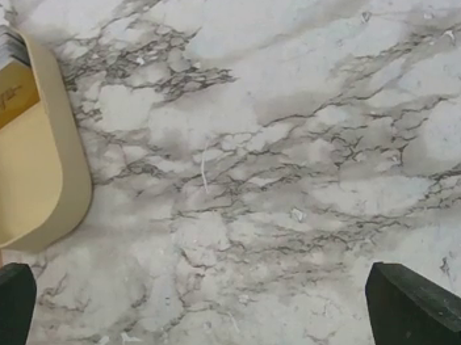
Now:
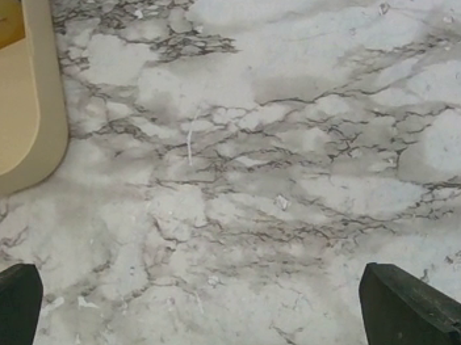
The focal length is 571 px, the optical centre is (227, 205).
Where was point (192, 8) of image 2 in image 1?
[188, 47]
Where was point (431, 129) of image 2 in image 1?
[428, 122]
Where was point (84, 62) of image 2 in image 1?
[97, 113]
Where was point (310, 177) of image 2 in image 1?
[321, 187]
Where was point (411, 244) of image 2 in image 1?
[427, 235]
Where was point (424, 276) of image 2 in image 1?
[443, 265]
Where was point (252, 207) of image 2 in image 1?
[270, 224]
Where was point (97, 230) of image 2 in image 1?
[130, 267]
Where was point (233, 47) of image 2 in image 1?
[230, 77]
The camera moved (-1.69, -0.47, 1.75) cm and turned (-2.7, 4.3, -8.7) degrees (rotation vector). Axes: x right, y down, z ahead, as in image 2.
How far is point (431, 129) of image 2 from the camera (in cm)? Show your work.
In image 1: (428, 122)
Lens distortion: small
Corrected for the turn = (428, 122) rotated by (2.7, -4.3, 8.7) degrees = (394, 124)
Parallax in x = 394 − 431 = -37 px
Pixels from centre = 394 − 227 = 167 px
Depth = (focal length × move right − pixels from centre × move ahead) / parallax = (571 × (-1.69) − 167 × 1.75) / (-37) = (-964.99 − 292.25) / (-37) = -1257.24 / (-37) = 34.0 cm
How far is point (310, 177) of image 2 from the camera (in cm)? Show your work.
In image 1: (321, 187)
Lens distortion: small
Corrected for the turn = (321, 187) rotated by (2.7, -4.3, 8.7) degrees = (281, 172)
Parallax in x = 281 − 310 = -29 px
Pixels from centre = 281 − 227 = 54 px
Depth = (focal length × move right − pixels from centre × move ahead) / parallax = (571 × (-1.69) − 54 × 1.75) / (-29) = (-964.99 − 94.5) / (-29) = -1059.49 / (-29) = 36.5 cm
